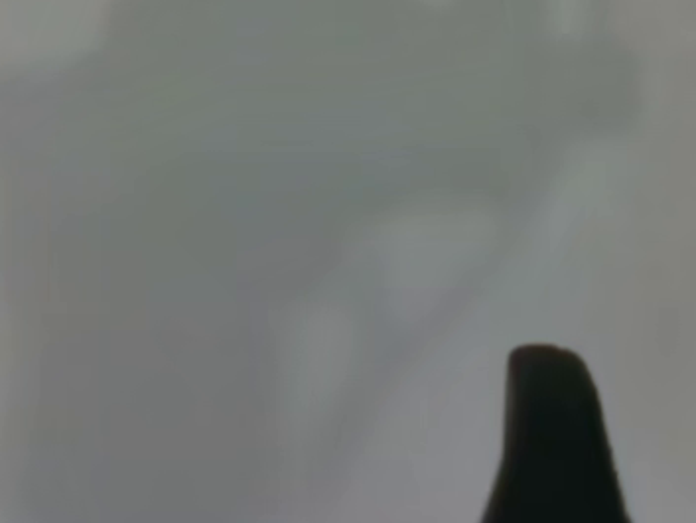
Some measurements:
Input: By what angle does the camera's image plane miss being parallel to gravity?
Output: 72 deg
